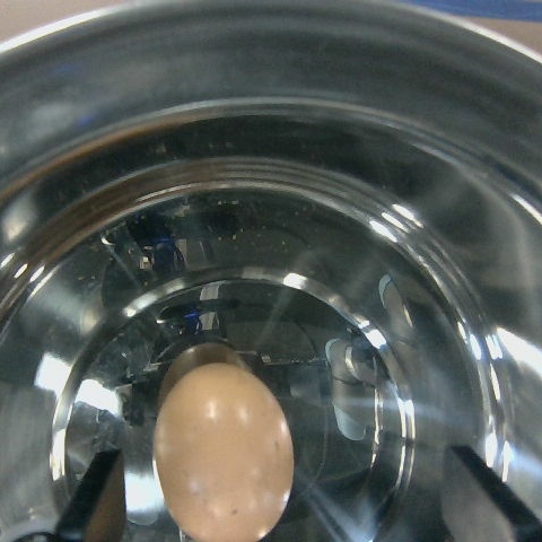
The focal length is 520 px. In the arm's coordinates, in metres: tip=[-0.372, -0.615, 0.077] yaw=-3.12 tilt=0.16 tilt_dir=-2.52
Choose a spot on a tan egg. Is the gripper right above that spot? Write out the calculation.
Tan egg: at (221, 440)
Where the gripper would land: (279, 460)
Offset right in the image ≈ -0.019 m
Offset up in the image ≈ 0.009 m
Image right, in the arm's axes = (cos(yaw), sin(yaw)) = (cos(-3.12), sin(-3.12)) = (-1.000, -0.022)
Image up, in the arm's axes = (-sin(yaw), cos(yaw)) = (0.022, -1.000)
Move = offset right * image right + offset up * image up = -0.019 * (-1.000, -0.022) + 0.009 * (0.022, -1.000) = (0.019, -0.009) m
New position = tip + move = (-0.372, -0.615) + (0.019, -0.009) = (-0.353, -0.624) m
Distance to move = sqrt(0.019^2 + (-0.009)^2) = 0.021 m
Lined up (within 0.02 m)? 0.021 >= 0.02, so no
